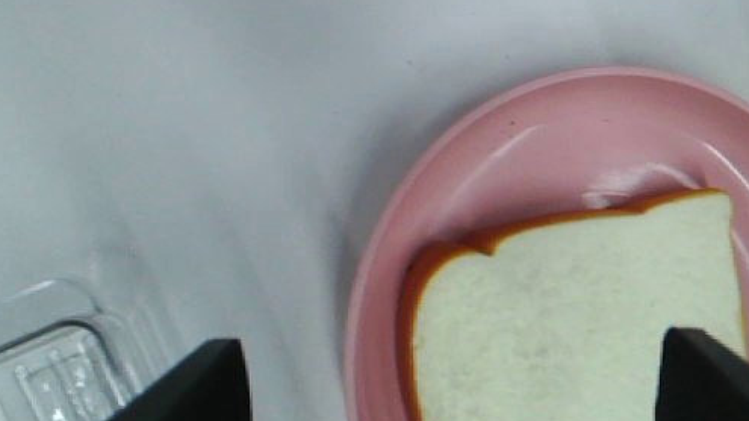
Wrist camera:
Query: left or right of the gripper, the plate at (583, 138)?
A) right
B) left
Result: A
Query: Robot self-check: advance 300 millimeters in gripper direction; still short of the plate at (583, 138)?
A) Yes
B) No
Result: B
